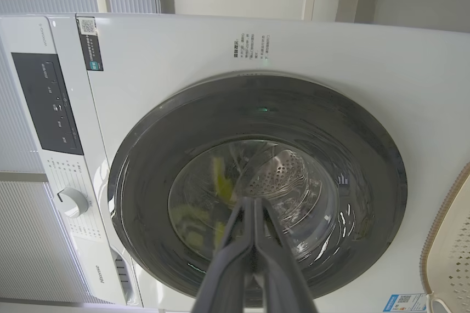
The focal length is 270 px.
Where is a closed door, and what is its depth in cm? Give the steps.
Location: (366, 145)
Edge pixels: (106, 185), (406, 185)
Apparent span = 406 − 106 = 300 px
Physical span ≈ 44.8 cm
Depth = focal length × physical span ÷ apparent span = 270 × 44.8 ÷ 300 = 40.3 cm
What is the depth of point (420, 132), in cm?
40.9
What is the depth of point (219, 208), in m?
0.515
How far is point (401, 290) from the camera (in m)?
0.597
